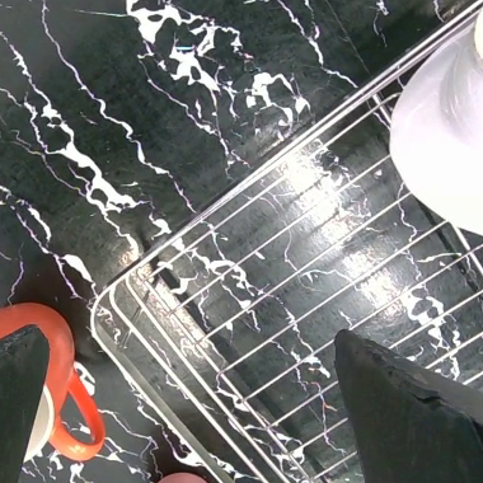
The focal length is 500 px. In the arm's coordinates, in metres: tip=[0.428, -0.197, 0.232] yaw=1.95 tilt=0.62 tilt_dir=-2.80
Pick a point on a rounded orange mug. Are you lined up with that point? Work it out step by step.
Rounded orange mug: at (6, 320)
Spot straight below the gripper: (188, 228)
Error right in the image: about -0.111 m
Error up in the image: about -0.048 m
Image right, in the arm's axes = (cos(yaw), sin(yaw)) = (cos(1.95), sin(1.95)) = (-0.370, 0.929)
Image up, in the arm's axes = (-sin(yaw), cos(yaw)) = (-0.929, -0.370)
Move = error right * image right + error up * image up = -0.111 * (-0.370, 0.929) + (-0.048) * (-0.929, -0.370) = (0.086, -0.085) m
New position = tip + move = (0.428, -0.197) + (0.086, -0.085) = (0.514, -0.282) m
Distance to move = sqrt(0.086^2 + (-0.085)^2) = 0.121 m
Lined up (within 0.02 m)? 0.121 >= 0.02, so no
